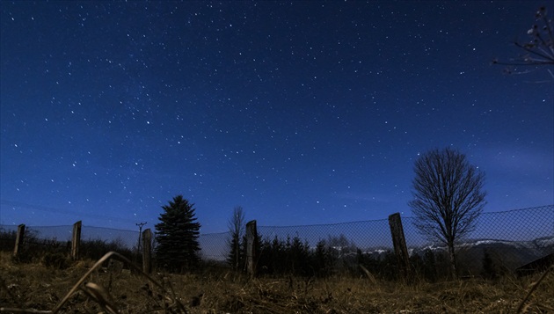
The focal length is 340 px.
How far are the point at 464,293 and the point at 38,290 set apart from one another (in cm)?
487

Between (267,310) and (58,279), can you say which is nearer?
(267,310)

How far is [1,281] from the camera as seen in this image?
3.92 ft

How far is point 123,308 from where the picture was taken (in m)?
2.95

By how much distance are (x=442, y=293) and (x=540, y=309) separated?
5.21ft

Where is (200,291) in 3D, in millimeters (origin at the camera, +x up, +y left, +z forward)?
(-1590, 909, 4035)

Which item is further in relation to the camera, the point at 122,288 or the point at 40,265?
the point at 40,265

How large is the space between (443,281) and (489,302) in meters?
1.80

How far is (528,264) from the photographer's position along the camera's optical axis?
5391 mm

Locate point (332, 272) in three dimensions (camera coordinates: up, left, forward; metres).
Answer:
(-3.48, -1.69, 10.32)

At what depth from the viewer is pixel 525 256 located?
345 inches

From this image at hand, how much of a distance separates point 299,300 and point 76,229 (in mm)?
13981

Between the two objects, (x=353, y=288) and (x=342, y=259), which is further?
(x=342, y=259)

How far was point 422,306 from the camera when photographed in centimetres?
312

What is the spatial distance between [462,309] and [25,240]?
18972 millimetres

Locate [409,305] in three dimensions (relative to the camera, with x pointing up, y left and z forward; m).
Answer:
(-1.38, -1.23, 3.17)

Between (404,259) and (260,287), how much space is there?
6.03 meters

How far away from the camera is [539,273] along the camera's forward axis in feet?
15.0

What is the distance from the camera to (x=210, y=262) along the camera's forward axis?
608 inches

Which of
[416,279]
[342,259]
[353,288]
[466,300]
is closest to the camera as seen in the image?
[466,300]

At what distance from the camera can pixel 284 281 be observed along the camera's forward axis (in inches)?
142

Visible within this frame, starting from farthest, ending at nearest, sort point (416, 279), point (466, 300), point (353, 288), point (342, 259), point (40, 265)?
point (342, 259), point (40, 265), point (416, 279), point (353, 288), point (466, 300)

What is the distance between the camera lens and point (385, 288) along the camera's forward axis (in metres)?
4.84
